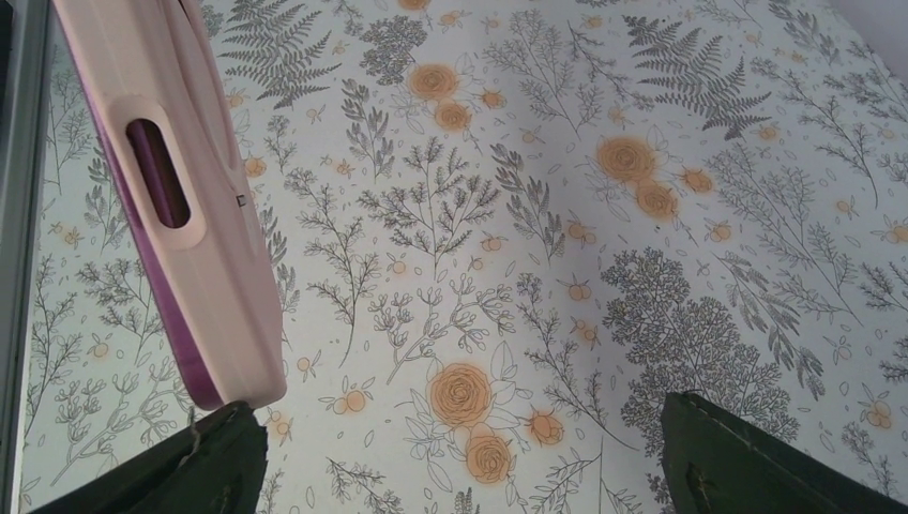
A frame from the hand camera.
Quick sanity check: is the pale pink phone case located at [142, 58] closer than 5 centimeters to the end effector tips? No.
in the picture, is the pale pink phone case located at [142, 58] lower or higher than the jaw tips Higher.
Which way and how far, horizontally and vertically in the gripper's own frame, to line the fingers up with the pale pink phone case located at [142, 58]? Left 5.5 centimeters / up 6.9 centimeters.
